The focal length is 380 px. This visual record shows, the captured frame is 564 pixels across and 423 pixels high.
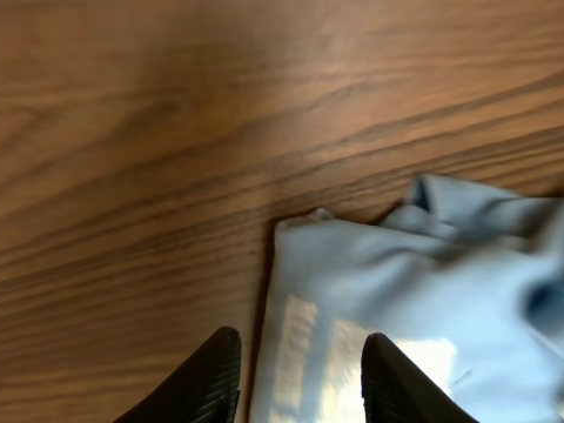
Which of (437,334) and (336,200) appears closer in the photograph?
(437,334)

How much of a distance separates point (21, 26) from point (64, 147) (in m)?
0.046

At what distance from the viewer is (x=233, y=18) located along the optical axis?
0.151 metres

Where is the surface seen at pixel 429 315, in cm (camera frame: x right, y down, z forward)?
(5.7, 4.0, 14.4)

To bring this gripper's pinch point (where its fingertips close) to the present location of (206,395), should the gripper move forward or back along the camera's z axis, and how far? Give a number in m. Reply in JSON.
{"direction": "back", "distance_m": 0.029}

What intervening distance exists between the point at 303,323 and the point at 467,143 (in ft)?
0.356

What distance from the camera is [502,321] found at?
0.489ft

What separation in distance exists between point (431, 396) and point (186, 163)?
13.5 centimetres

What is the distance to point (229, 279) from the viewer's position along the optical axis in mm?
182

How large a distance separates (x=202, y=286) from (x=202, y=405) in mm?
120

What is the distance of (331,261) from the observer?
15.2 cm

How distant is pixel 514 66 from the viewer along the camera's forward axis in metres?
0.161

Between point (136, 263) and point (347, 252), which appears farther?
point (136, 263)

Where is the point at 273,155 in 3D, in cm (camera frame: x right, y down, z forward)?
(-0.4, -2.4, 16.7)

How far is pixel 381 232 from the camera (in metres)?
0.154

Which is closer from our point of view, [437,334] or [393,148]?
[437,334]

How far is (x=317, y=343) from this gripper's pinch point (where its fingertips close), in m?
0.060

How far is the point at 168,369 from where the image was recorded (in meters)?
0.194

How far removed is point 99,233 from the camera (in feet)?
0.569

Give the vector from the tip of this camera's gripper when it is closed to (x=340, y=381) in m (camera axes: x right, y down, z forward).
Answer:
(0.019, 0.034, 0.055)

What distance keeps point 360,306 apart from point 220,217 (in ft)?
0.237

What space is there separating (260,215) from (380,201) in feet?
0.182

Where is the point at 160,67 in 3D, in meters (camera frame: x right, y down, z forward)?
(-0.049, -0.058, 0.156)

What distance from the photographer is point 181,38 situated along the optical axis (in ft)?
0.501

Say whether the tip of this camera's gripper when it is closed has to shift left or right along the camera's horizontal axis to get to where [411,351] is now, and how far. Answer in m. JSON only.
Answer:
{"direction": "right", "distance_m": 0.046}
